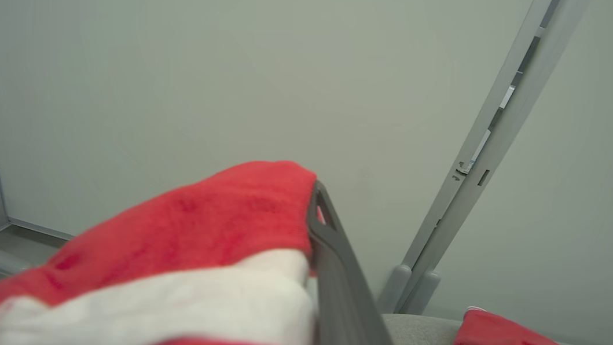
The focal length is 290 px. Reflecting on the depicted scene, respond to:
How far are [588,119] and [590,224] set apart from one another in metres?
0.240

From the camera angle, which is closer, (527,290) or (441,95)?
(441,95)

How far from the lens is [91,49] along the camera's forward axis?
0.484 meters

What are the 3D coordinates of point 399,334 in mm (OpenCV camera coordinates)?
(118, 206, 368)

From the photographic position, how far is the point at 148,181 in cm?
59.5

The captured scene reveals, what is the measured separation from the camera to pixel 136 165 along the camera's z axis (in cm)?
58.0

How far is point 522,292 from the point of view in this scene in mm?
686

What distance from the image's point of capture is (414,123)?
0.535 m

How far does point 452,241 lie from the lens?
0.636 metres

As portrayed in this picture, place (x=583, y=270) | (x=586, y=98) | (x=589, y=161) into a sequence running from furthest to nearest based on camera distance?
(x=583, y=270)
(x=589, y=161)
(x=586, y=98)

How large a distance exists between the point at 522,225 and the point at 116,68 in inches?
34.52

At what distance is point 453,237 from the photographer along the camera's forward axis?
630mm

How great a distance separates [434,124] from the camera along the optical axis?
0.534 metres

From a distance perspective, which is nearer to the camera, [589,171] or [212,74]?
[212,74]

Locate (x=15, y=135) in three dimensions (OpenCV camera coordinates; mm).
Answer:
(-629, -80, 557)

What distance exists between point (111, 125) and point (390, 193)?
0.585 m

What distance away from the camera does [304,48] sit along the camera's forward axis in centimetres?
48.0

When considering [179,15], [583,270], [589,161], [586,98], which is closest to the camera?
[179,15]

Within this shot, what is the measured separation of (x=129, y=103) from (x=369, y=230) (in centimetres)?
55.7

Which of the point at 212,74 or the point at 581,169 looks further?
the point at 581,169

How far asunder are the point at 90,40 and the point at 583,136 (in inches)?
36.63

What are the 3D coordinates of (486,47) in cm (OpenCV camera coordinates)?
(30.4, -21.2, 47.7)

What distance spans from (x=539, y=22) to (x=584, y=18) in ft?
0.238
